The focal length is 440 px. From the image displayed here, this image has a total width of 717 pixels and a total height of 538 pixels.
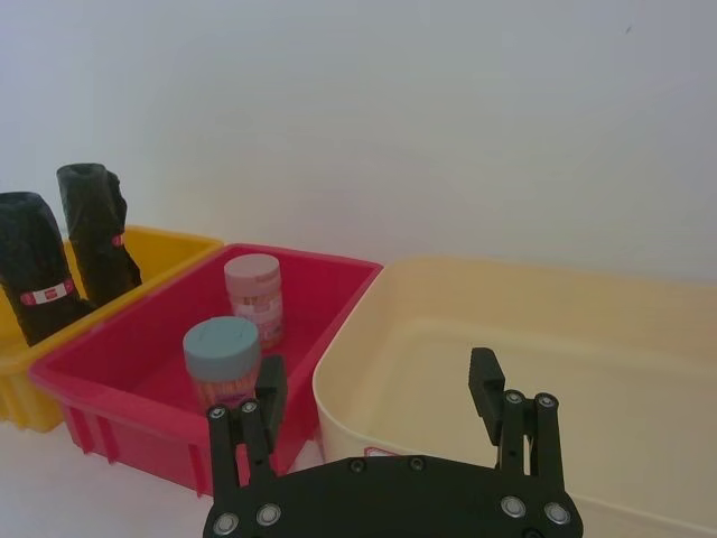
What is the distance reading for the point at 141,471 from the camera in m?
0.298

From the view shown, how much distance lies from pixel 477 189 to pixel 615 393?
23.4cm

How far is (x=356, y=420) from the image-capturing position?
346 mm

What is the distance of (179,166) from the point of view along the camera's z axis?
0.577m

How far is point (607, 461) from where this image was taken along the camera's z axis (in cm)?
31.3

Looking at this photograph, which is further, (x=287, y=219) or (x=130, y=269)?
(x=287, y=219)

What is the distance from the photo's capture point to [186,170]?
1.895 feet

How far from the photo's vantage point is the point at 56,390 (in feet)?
0.881

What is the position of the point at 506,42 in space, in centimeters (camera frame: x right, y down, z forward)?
(13.6, -21.1, 40.6)

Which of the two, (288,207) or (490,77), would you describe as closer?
(490,77)

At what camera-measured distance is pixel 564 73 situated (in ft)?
1.317

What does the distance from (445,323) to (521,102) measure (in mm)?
229

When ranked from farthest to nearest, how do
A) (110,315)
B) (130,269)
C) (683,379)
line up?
1. (130,269)
2. (683,379)
3. (110,315)

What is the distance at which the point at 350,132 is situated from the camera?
0.489 m

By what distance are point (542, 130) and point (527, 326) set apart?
0.192 meters

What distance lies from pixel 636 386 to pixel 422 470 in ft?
1.151

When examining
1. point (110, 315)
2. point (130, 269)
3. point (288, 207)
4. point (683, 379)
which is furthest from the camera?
point (288, 207)

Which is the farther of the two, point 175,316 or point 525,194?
point 525,194

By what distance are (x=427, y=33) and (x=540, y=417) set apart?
0.396 m

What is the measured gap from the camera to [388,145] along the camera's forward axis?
481 mm

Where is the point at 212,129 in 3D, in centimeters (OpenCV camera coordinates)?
(-18.2, -17.2, 54.1)

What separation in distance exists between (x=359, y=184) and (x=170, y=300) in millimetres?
241

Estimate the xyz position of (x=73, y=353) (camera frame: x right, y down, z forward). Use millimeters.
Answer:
(-201, 59, 306)
